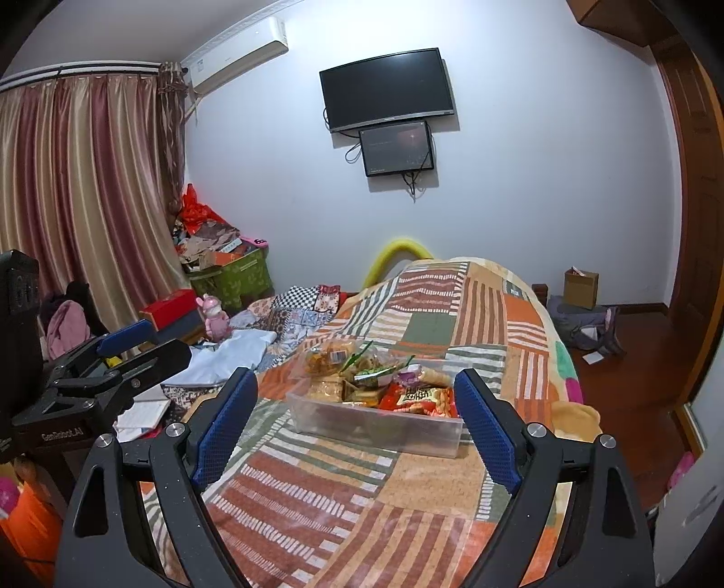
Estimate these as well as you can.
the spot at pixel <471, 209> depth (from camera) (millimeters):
1463
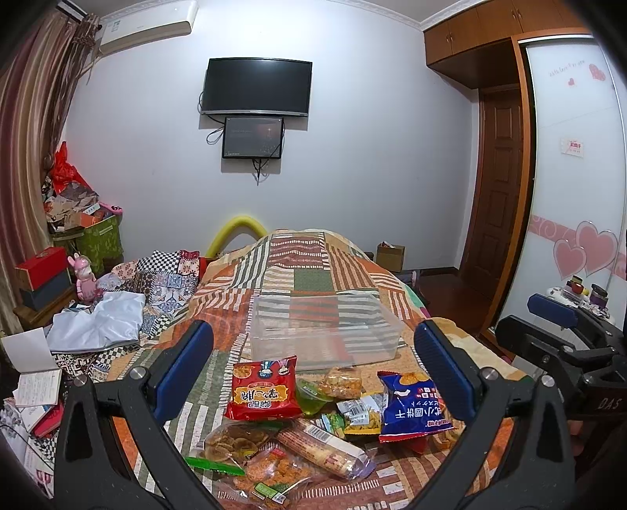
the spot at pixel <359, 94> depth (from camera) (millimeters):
1535
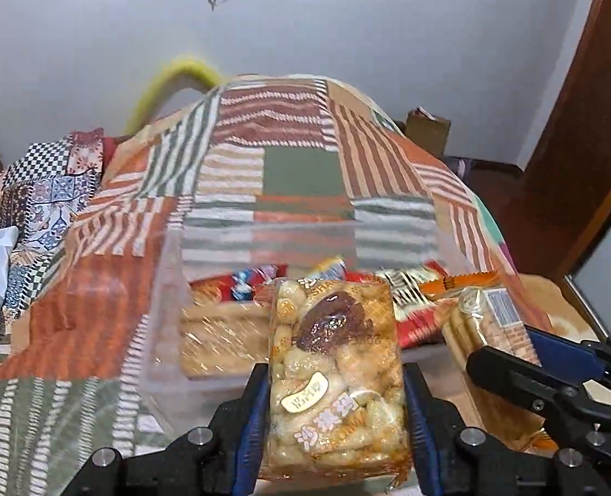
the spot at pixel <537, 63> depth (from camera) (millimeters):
1499
